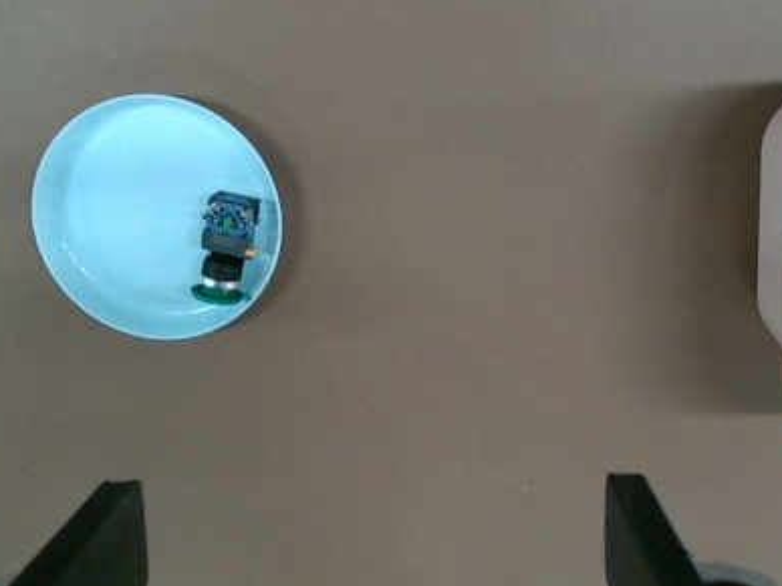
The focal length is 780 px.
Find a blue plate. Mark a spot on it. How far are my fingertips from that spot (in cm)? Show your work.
Where the fingertips would meet: at (381, 491), depth: about 16.4 cm
Blue plate: at (125, 182), depth: about 57.6 cm
Forward = object depth - fingertip depth = 57.6 - 16.4 = 41.2 cm
Right of the fingertips: about -21.4 cm
Down from the fingertips: about -7.2 cm
Total distance = sqrt(forward^2 + right^2 + down^2) = sqrt(41.2^2 + (-21.4)^2 + (-7.2)^2) = 47.0 cm
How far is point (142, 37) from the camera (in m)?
0.56
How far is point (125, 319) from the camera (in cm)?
58.8
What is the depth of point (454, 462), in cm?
61.8
